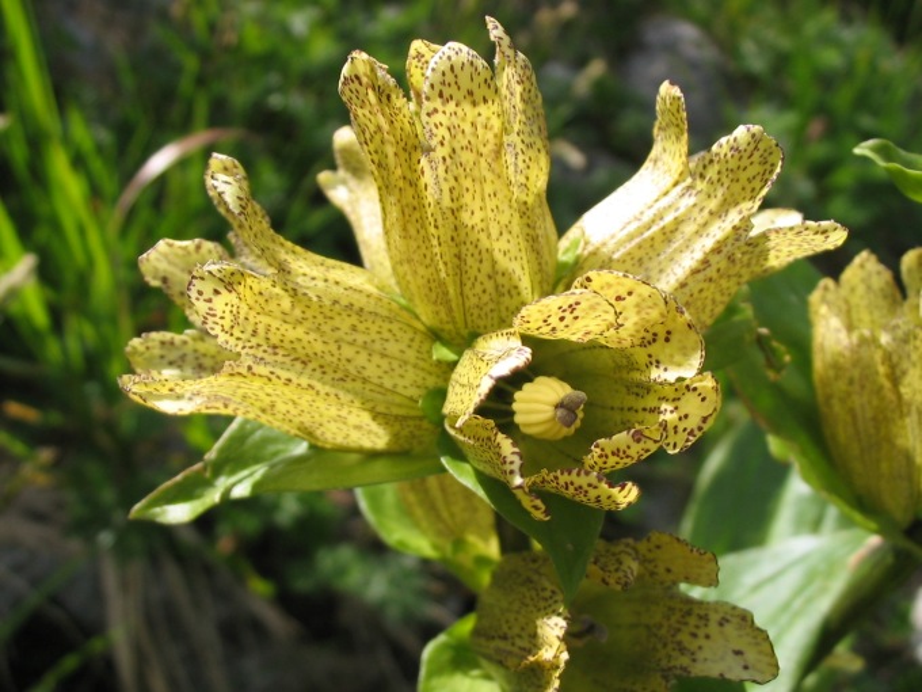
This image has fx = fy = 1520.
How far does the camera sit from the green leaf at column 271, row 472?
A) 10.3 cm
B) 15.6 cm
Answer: B)
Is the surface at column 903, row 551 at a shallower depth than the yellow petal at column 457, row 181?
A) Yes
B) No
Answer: B)
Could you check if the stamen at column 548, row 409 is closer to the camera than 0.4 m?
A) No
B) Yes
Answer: B)
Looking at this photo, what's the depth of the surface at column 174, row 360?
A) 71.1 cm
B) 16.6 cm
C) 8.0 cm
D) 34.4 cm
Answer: B)
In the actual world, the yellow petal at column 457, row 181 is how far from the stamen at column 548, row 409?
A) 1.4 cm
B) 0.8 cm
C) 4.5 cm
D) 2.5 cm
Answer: D)
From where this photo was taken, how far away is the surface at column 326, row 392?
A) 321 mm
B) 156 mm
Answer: B)
